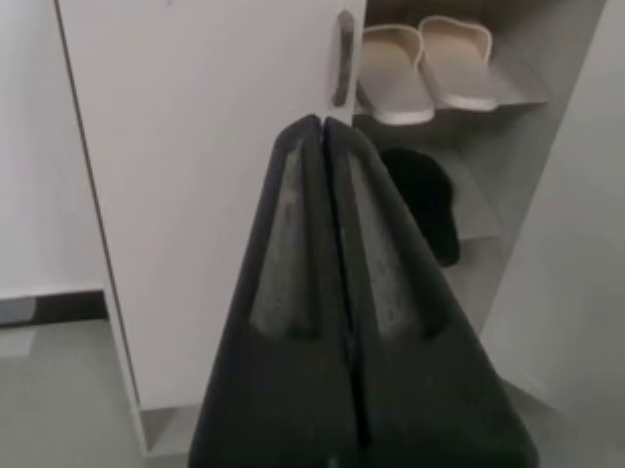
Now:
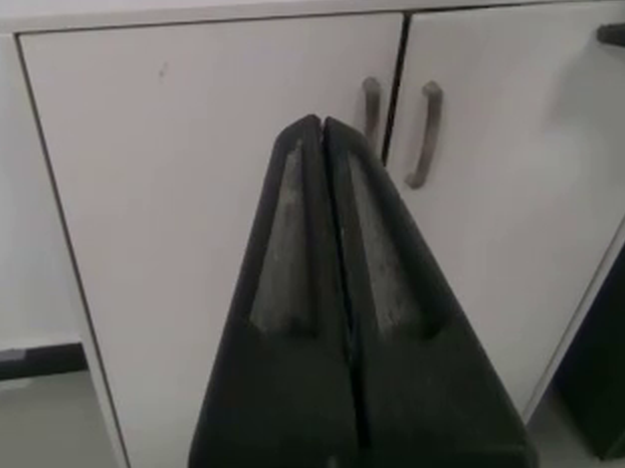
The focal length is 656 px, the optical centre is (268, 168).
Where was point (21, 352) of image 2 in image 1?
[32, 299]
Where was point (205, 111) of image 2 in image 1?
[208, 39]
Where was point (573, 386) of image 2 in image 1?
hidden
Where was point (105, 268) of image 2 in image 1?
[119, 186]
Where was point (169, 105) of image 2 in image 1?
[177, 32]
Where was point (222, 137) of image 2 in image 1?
[221, 63]
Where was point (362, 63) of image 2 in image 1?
out of view
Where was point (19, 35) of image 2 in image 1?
out of view
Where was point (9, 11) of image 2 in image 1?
out of view
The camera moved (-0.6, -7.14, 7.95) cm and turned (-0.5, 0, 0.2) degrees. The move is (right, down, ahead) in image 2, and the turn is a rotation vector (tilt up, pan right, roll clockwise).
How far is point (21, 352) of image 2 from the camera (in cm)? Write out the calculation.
Match in image 1: (32, 299)
Lens distortion: small
Without the rotation = (32, 299) rotated by (0.5, 0, -0.2) degrees = (33, 294)
Parallax in y = 294 - 352 = -58 px
Pixels from centre = 294 - 168 = 126 px
Depth = (focal length * move down - pixels from centre * move ahead) / parallax = (656 * (-7.14) - 126 * 7.95) / (-58) = (-4683.84 - 1001.7) / (-58) = -5685.54 / (-58) = 98.0 cm
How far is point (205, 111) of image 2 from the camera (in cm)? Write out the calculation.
Match in image 1: (208, 39)
Lens distortion: small
Without the rotation = (208, 39) rotated by (0.5, 0, -0.2) degrees = (207, 33)
Parallax in y = 33 - 111 = -78 px
Pixels from centre = 33 - 168 = -135 px
Depth = (focal length * move down - pixels from centre * move ahead) / parallax = (656 * (-7.14) - (-135) * 7.95) / (-78) = (-4683.84 - (-1073.25)) / (-78) = -3610.59 / (-78) = 46.3 cm
